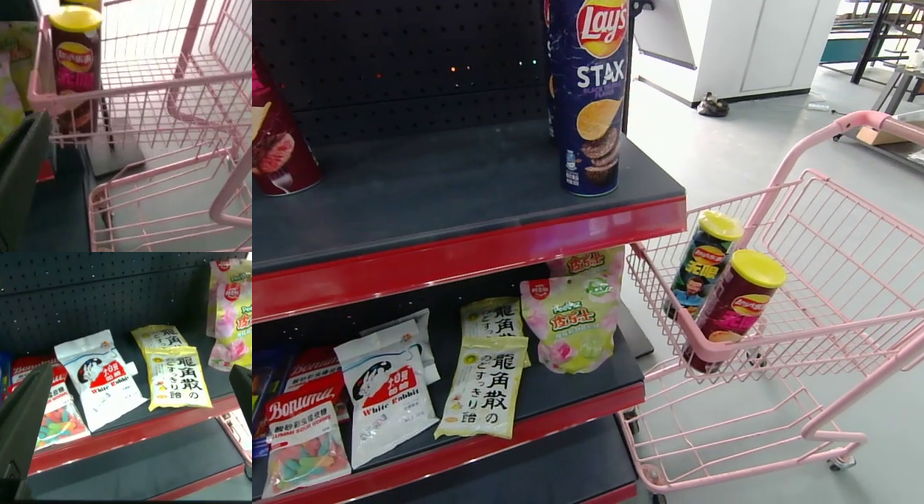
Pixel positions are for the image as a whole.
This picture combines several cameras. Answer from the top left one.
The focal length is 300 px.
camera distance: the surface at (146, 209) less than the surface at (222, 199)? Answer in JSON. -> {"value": false}
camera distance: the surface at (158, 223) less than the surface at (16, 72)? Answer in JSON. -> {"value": false}
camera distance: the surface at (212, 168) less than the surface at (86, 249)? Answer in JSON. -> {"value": false}
